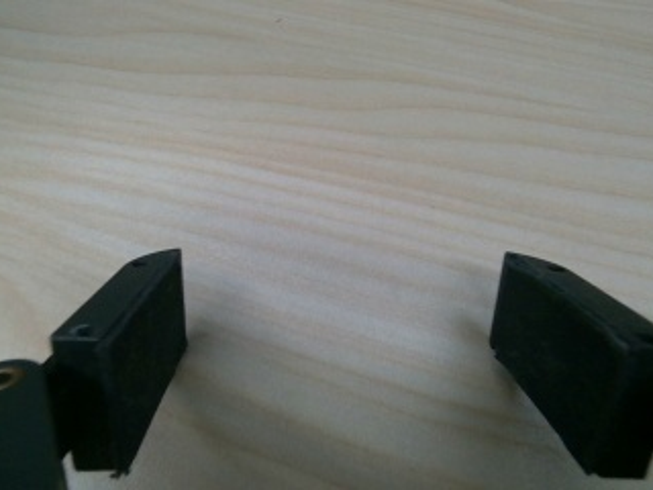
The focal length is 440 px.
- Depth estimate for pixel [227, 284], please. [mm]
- 109mm
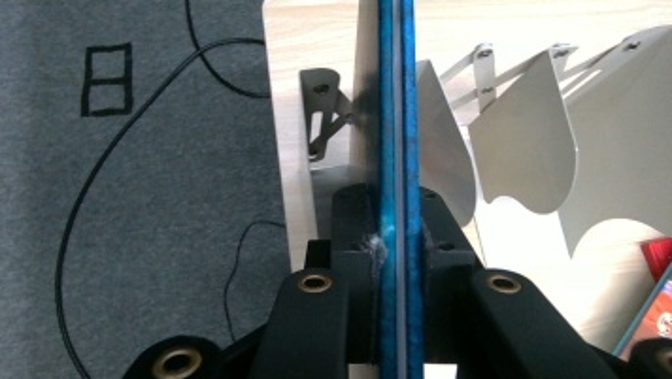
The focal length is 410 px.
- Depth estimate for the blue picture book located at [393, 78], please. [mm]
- 90mm
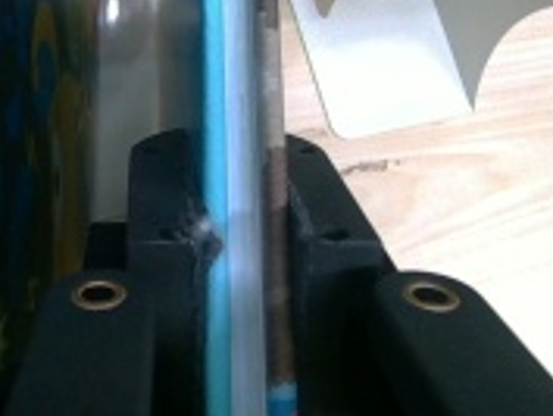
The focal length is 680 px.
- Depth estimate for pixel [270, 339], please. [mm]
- 78mm
